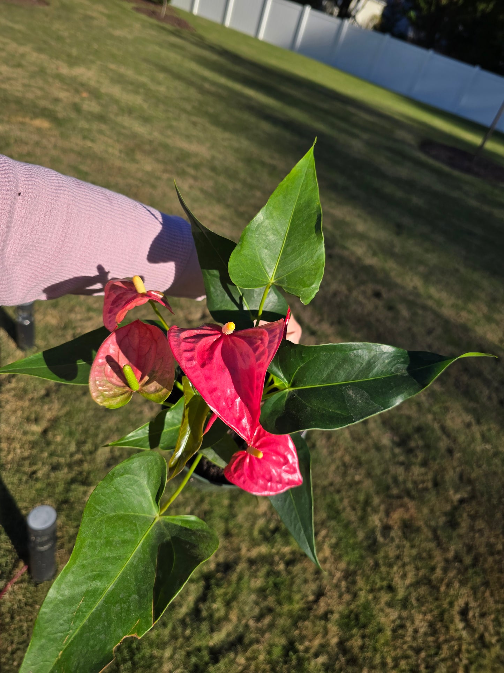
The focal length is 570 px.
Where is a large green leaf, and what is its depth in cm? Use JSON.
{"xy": [345, 383], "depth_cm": 43.0}
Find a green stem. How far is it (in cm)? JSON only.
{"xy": [183, 482], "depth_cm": 47.8}
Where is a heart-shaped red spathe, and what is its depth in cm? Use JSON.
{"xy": [228, 368], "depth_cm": 39.7}
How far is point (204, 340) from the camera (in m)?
0.40
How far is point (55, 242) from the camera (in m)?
0.52
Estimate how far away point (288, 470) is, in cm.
46.0
